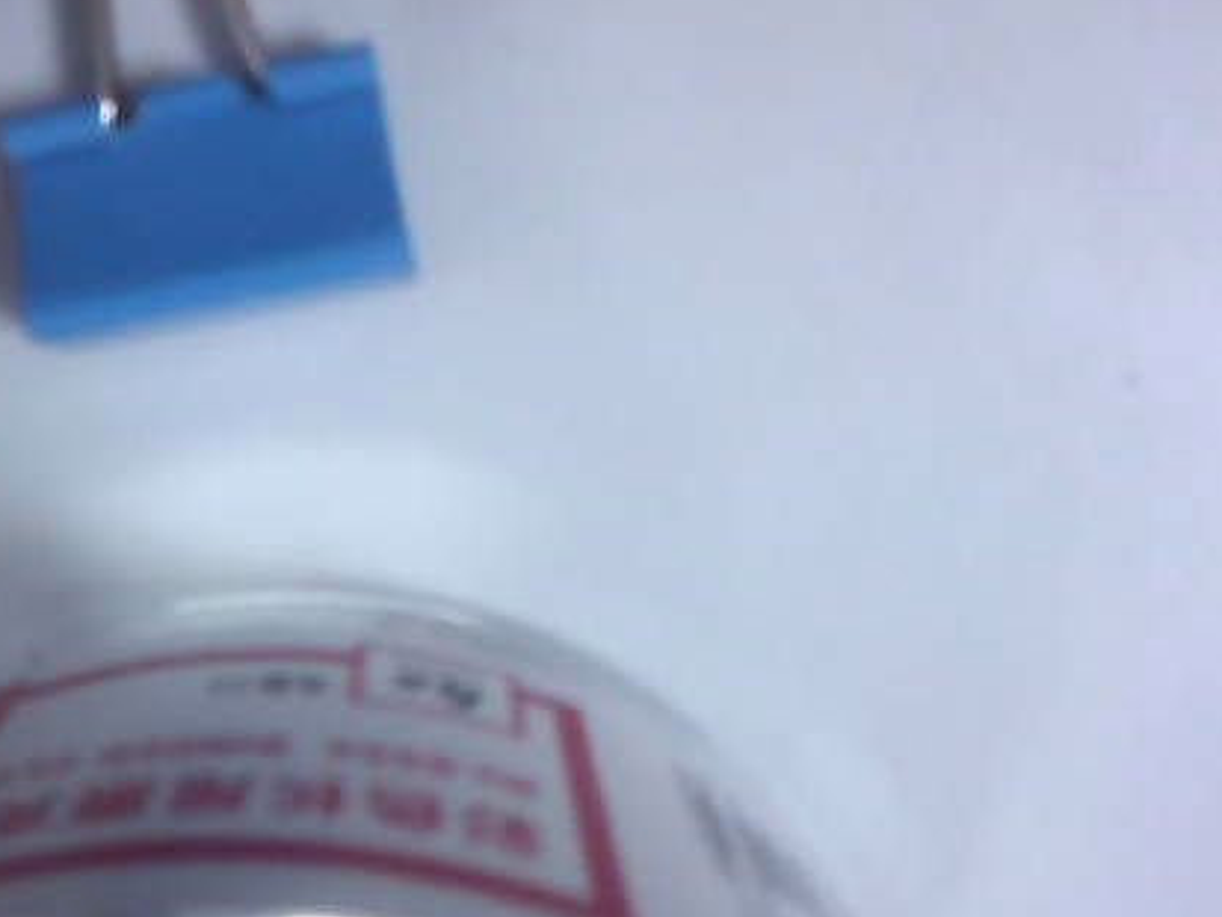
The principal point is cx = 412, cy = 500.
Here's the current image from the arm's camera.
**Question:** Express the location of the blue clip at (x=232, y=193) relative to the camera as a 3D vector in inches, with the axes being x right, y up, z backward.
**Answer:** (-0.5, 0.8, -3.4)

